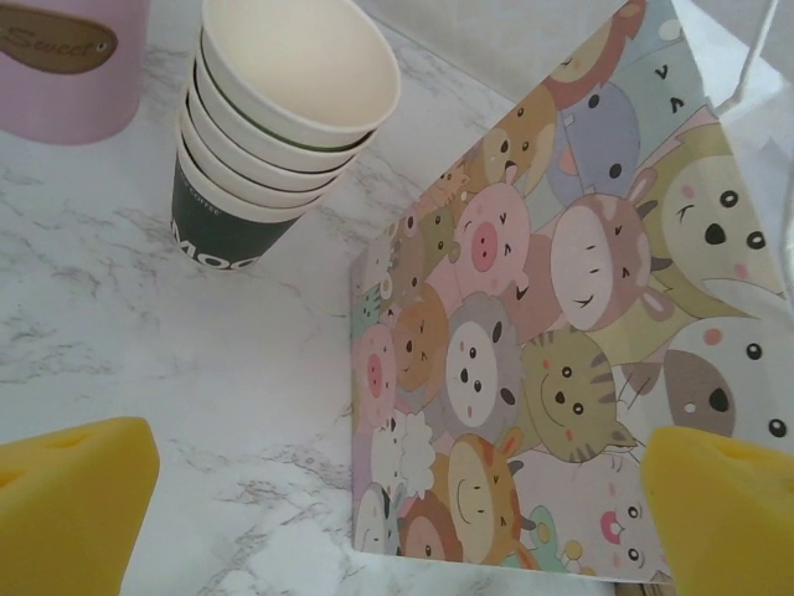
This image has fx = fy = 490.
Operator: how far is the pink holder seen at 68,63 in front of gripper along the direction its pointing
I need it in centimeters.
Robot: 21.4
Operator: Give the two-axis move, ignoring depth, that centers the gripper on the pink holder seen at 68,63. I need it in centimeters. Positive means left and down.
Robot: (18.0, -5.4)
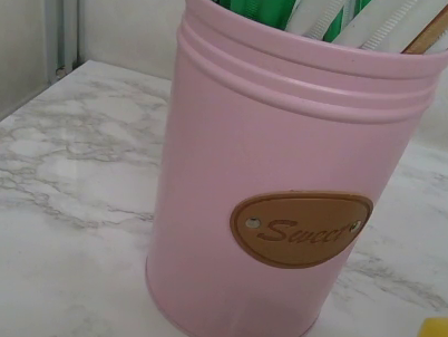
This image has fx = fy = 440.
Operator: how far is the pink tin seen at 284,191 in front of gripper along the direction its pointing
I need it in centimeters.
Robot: 7.2
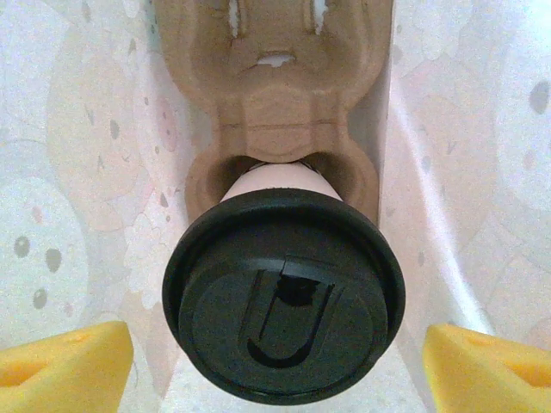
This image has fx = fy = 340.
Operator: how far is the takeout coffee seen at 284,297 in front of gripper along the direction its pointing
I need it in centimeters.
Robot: 1.5
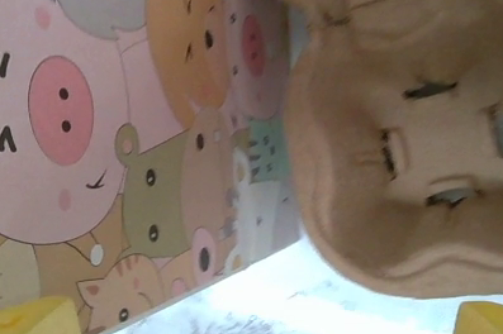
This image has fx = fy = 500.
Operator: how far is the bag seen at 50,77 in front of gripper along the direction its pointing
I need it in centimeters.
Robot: 4.6
